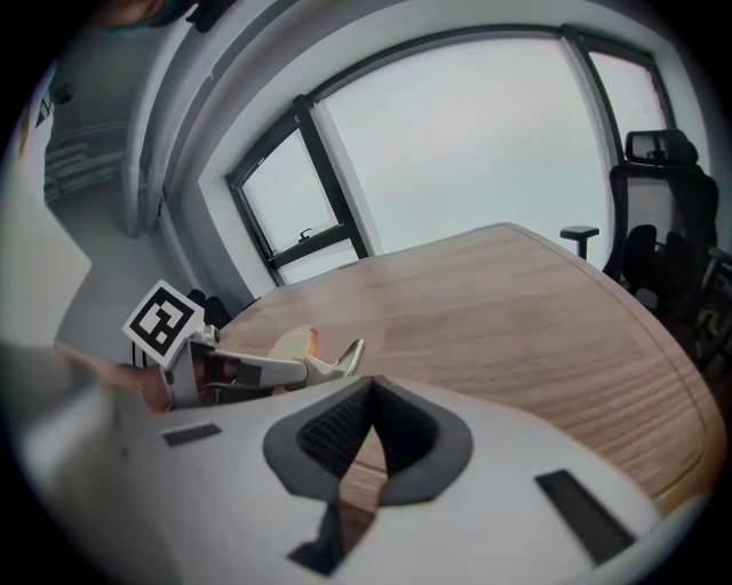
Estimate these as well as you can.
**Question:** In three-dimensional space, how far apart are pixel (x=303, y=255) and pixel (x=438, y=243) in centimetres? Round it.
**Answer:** 102 centimeters

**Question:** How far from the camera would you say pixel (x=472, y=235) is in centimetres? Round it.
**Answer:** 52 centimeters

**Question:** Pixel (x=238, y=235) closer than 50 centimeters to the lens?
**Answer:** no

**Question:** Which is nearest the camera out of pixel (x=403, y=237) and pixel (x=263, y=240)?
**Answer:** pixel (x=403, y=237)

